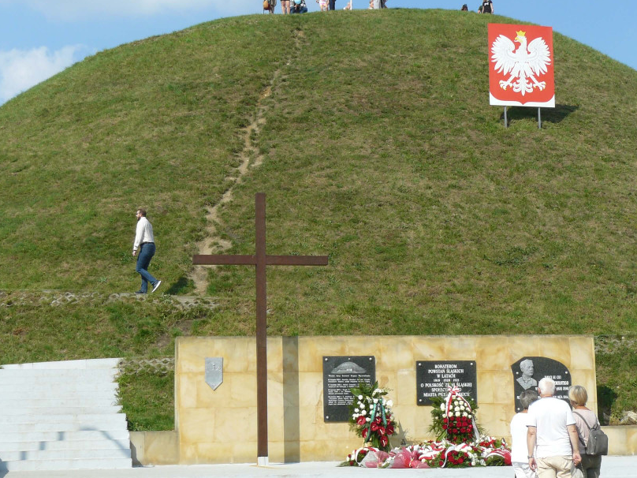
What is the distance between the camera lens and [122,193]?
87.2ft

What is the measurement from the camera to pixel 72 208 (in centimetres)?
2553

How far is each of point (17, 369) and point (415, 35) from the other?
31.3m

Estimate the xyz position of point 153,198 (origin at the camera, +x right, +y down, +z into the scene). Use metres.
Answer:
(-5.18, -1.27, 26.47)

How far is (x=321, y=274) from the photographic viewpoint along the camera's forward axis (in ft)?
72.8

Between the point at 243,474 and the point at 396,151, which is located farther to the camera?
the point at 396,151

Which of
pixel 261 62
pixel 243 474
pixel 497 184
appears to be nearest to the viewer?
pixel 243 474

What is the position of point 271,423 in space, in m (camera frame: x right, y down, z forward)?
(-0.73, 2.88, 13.00)

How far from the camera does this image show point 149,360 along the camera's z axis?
1553 centimetres

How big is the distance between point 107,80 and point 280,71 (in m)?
7.53

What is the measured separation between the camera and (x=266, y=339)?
12853mm

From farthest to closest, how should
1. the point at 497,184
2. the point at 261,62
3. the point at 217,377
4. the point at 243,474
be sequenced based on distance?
1. the point at 261,62
2. the point at 497,184
3. the point at 217,377
4. the point at 243,474

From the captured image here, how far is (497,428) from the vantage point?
13628 mm

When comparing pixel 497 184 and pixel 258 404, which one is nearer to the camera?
pixel 258 404

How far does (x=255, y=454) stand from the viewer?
12.9m

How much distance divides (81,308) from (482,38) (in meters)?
29.4

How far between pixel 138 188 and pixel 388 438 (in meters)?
16.3

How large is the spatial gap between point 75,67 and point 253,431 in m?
31.2

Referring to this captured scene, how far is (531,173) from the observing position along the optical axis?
29.1 metres

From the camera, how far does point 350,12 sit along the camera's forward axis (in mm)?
45348

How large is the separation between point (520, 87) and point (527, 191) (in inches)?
202

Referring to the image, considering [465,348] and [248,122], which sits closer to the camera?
[465,348]

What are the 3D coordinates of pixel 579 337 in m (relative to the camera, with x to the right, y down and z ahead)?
(4.40, 1.67, 14.00)
